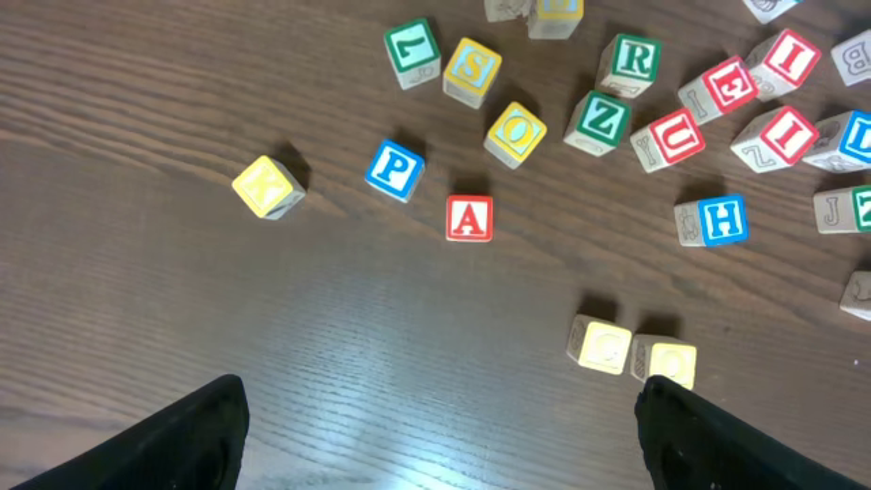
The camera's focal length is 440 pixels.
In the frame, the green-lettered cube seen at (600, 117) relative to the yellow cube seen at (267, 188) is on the right.
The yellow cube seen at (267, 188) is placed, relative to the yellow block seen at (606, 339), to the left in this shot.
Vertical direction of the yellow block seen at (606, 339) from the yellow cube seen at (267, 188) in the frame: down
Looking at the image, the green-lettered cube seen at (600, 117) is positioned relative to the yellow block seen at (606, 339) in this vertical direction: up.
